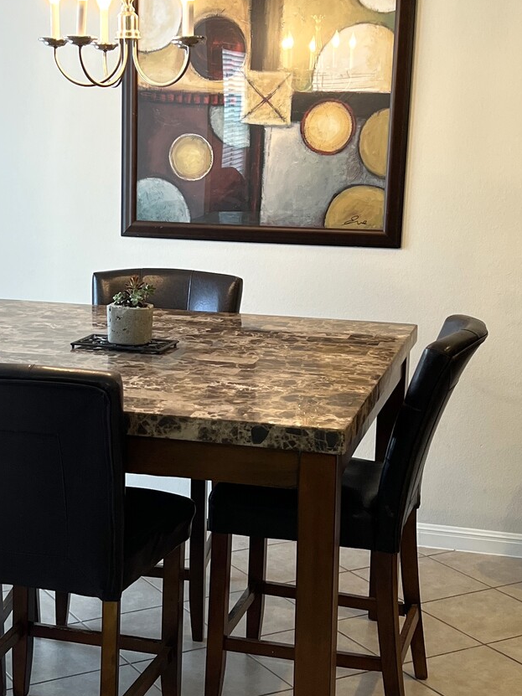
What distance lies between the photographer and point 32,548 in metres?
2.34

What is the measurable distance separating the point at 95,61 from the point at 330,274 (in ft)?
3.55

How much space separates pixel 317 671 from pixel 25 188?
2.50 metres

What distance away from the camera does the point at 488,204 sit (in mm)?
4005

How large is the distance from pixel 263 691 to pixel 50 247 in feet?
6.40

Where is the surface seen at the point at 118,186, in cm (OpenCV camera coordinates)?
(-50, -57, 426)

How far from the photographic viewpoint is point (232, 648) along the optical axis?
2.80 metres

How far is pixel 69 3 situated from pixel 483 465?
2.11 m

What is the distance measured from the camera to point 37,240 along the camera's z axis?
14.3ft

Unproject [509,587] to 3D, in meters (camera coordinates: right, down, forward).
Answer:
(0.77, 0.75, 3.85)

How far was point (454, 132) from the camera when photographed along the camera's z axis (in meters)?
4.00

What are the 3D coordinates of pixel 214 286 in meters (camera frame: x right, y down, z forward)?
(-0.14, -0.19, 3.66)

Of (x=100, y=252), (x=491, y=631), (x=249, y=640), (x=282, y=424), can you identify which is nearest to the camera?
(x=282, y=424)

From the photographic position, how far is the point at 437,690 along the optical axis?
3.07 metres

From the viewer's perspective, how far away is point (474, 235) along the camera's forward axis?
13.2 ft

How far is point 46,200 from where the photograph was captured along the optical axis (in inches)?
170

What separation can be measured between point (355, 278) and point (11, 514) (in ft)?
6.74

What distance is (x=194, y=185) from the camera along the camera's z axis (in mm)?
4192

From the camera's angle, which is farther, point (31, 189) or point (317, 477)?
point (31, 189)

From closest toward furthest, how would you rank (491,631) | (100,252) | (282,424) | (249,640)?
(282,424)
(249,640)
(491,631)
(100,252)

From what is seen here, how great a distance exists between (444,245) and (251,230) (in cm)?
64

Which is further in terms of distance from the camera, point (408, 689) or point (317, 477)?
point (408, 689)
